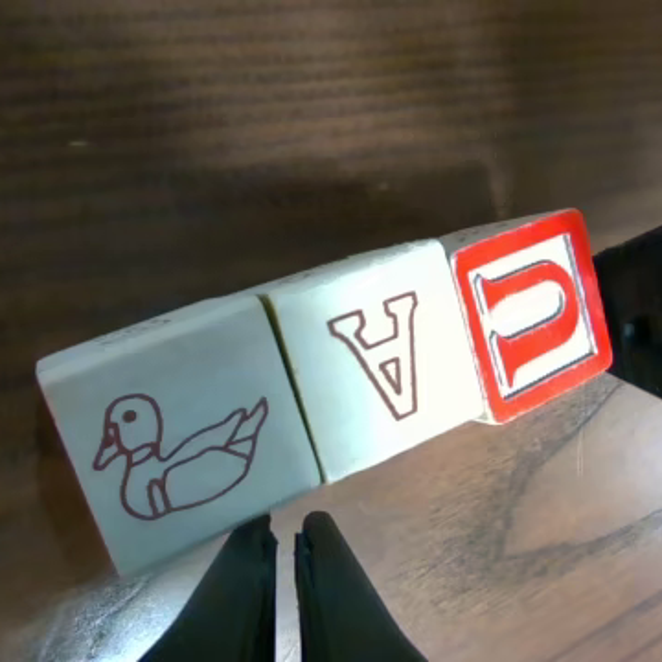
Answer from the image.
Query: Identify whether the duck is left or right of the gripper in the image.
Result: Left.
Query: I need to point straight at the block seen at x=168, y=394. How much left/right, how much up/down?
Result: 1.4 cm to the left / 3.1 cm up.
Query: Check the wrist cam and decide if the hand goes up or down to aim at the duck.
Result: Up.
